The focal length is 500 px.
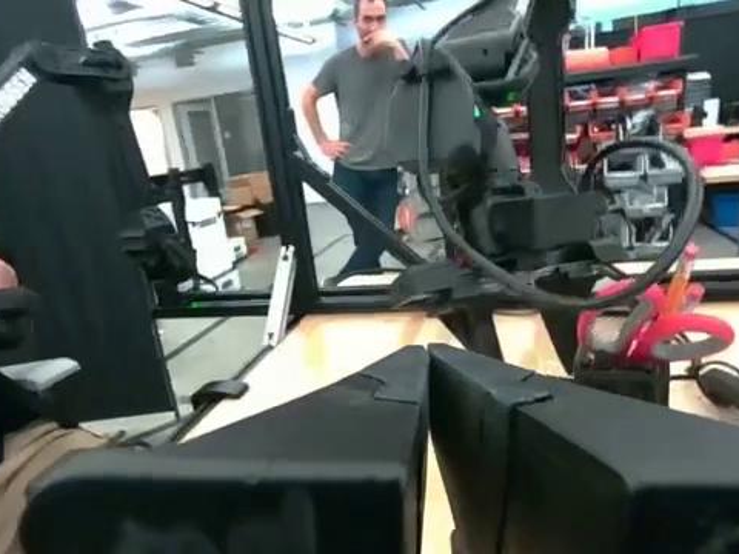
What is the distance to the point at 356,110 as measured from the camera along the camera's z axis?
2318 mm

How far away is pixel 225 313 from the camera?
79.9cm

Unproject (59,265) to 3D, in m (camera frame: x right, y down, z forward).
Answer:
(-1.259, -0.047, 2.020)

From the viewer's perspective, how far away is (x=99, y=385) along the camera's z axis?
83.68 inches

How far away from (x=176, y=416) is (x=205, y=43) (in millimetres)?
3078

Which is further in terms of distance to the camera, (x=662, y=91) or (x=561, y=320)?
(x=662, y=91)

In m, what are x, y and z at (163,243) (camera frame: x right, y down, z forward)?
(-0.316, -0.051, 0.767)

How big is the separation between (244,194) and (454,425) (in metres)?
4.335

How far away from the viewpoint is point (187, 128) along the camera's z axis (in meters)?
4.100

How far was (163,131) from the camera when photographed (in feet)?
13.461

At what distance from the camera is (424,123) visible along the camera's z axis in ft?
1.008

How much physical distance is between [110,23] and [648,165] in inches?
156.53

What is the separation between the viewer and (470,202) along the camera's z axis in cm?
36.2

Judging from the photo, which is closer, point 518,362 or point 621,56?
point 518,362

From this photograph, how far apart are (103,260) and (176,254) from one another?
4.709 ft

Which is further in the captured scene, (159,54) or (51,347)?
(159,54)

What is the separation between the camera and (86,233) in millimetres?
1981

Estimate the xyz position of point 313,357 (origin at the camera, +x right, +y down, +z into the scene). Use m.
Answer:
(-0.068, 0.098, 0.604)

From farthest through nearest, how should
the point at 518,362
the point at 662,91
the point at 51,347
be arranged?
the point at 51,347
the point at 662,91
the point at 518,362

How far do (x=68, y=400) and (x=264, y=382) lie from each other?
2046mm

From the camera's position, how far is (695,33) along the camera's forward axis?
10.203 ft

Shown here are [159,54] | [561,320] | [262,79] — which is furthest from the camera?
[159,54]

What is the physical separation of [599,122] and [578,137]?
0.318 ft
